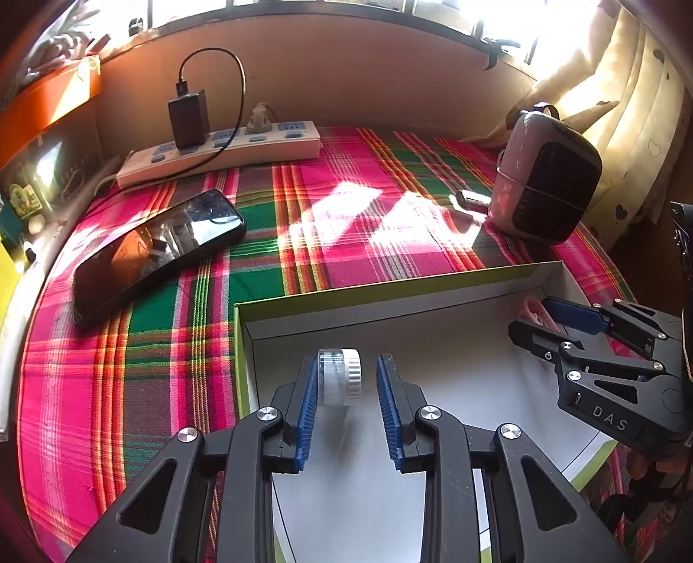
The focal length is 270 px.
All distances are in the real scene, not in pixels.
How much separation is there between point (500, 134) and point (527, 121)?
0.972 ft

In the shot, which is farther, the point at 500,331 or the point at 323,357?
the point at 500,331

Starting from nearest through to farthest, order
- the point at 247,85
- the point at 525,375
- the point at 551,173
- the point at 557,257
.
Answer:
the point at 525,375
the point at 551,173
the point at 557,257
the point at 247,85

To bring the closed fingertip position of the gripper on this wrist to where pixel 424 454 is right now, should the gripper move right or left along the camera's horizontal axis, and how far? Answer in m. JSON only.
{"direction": "right", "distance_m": 0.022}

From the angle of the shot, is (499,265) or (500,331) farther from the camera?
(499,265)

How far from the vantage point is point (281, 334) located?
5.71 inches

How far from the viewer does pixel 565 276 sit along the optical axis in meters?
0.17

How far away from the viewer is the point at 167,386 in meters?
0.12

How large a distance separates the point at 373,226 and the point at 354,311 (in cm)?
9.4

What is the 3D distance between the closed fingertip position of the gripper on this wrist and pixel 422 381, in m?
0.04

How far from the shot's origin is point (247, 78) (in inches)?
11.36

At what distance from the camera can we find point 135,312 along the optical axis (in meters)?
0.14

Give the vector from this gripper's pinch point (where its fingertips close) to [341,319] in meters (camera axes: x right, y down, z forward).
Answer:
(-0.002, -0.021, 0.018)

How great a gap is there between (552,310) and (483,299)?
0.06 meters

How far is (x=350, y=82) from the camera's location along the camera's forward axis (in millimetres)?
326

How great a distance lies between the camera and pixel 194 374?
12.7 centimetres

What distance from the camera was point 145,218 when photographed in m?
0.20

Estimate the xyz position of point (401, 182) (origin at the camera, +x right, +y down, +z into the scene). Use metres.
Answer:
(0.059, -0.121, 0.266)

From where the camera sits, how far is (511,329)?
151mm

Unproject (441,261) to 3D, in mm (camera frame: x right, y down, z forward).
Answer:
(74, -25, 198)

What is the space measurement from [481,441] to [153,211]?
0.30 metres

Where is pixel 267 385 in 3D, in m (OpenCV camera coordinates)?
(-0.040, 0.046, 0.127)

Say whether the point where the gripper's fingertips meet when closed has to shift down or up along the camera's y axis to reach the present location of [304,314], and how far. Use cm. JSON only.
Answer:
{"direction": "up", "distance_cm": 2.4}

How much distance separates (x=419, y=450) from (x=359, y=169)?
27.6 centimetres

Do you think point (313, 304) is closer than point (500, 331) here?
Yes

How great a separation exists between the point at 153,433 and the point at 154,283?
0.337 feet

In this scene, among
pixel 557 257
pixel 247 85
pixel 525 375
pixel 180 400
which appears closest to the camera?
pixel 180 400
